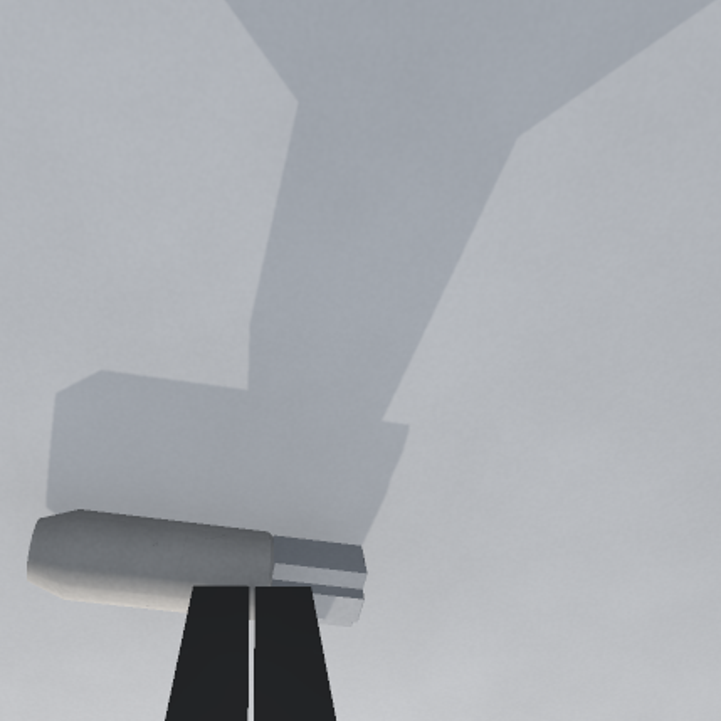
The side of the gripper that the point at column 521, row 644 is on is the right.
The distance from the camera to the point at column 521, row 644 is 5.8 in.
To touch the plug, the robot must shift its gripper 0.4 in to the left, 0.4 in up and 0.2 in forward.
